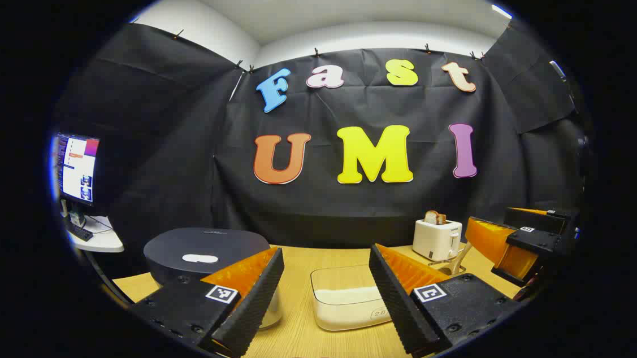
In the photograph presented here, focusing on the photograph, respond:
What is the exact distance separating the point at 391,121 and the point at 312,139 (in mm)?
382

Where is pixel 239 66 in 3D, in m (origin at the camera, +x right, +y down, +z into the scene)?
(-0.597, -0.920, 0.979)

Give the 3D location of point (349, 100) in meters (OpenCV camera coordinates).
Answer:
(0.146, -0.433, 0.782)

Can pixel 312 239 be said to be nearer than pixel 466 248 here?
No

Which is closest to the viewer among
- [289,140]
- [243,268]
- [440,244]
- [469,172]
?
[243,268]

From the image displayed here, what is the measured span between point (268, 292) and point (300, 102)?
3.135ft

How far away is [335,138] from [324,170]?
0.561 feet

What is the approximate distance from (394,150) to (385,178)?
0.457 feet

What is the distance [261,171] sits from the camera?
0.877 meters

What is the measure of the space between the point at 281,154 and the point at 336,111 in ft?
1.173

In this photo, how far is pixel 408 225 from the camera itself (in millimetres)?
675

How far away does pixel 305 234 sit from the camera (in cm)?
77.9

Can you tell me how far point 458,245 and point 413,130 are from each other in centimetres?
56.2

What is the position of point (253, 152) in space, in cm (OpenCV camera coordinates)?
(-35.1, -15.7, 91.2)

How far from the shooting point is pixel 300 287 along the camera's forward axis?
413mm

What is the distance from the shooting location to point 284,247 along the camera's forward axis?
0.770 metres

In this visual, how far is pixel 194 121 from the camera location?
802mm

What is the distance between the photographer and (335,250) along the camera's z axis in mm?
729

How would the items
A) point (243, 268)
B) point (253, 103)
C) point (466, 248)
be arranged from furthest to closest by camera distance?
point (253, 103) → point (466, 248) → point (243, 268)

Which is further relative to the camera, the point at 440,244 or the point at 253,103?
the point at 253,103

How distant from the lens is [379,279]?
0.357 ft

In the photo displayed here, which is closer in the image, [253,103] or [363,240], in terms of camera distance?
[363,240]

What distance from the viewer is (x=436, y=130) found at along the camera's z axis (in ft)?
2.093
